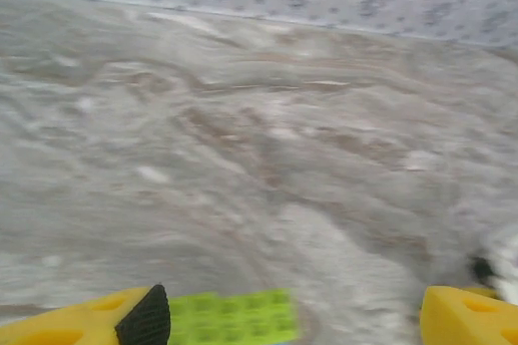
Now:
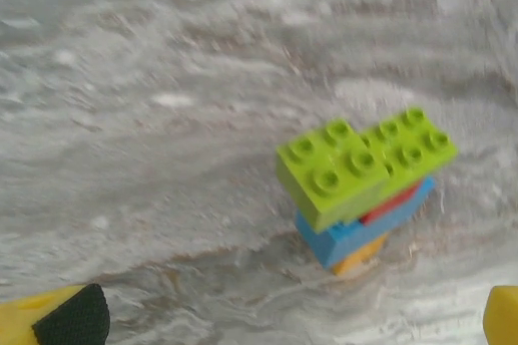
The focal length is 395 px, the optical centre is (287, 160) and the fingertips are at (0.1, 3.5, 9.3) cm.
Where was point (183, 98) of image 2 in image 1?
[160, 175]
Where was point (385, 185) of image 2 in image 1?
out of view
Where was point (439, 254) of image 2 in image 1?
out of view
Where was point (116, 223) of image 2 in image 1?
[64, 265]
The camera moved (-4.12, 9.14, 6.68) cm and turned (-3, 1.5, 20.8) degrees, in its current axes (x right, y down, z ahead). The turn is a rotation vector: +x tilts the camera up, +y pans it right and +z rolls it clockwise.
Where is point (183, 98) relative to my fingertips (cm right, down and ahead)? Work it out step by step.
Match in image 1: (160, 175)
Lens distortion: small
With the camera's turn undone = (160, 175) rotated by (3, -1.5, -20.8) degrees = (159, 201)
Disparity in y = 201 − 98 = 103 px
Pixels from centre = 201 − 160 = 41 px
Depth = (focal length × move down − pixels from centre × move ahead) ÷ disparity = (395 × 9.14 − 41 × 6.68) ÷ 103 = (3610.3 − 273.88) ÷ 103 = 3336.42 ÷ 103 = 32.4 cm
Right of the camera = (x − centre x) × depth ÷ focal length = (183 − 287) × 32.4 ÷ 395 = -8.5 cm
Down from the camera = (y − centre y) × depth ÷ focal length = (98 − 160) × 32.4 ÷ 395 = -5.1 cm
From the fingertips = (right, down, depth) − fingertips = (-8.5, -5.1, 32.4) − (0.1, 3.5, 9.3) = (-8.6, -8.6, 23.1) cm
Would the fingertips close on that exact spot? no
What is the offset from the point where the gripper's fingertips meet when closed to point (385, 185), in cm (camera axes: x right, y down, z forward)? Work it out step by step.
Match in image 1: out of view, so can't triangulate
Depth ≈ 16.6 cm
Right of the camera = (x − centre x) × depth ÷ focal length = (385 − 287) × 16.6 ÷ 395 = 4.1 cm
Down from the camera = (y − centre y) × depth ÷ focal length = (185 − 160) × 16.6 ÷ 395 = 1.1 cm
From the fingertips = (right, down, depth) − fingertips = (4.1, 1.1, 16.6) − (0.1, 3.5, 9.3) = (4.0, -2.4, 7.3) cm
Would the fingertips close on that exact spot? no
